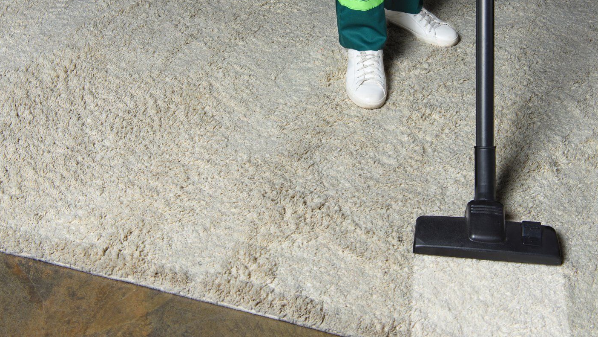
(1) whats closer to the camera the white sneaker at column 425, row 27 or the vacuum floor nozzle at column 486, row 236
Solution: The vacuum floor nozzle
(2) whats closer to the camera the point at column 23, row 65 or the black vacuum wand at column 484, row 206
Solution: The black vacuum wand at column 484, row 206
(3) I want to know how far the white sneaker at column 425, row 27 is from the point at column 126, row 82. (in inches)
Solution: 29.4 inches
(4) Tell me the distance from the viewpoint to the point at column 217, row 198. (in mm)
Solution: 1941 millimetres
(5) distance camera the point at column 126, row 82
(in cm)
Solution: 224.9 centimetres
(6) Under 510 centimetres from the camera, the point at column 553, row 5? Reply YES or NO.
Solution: YES
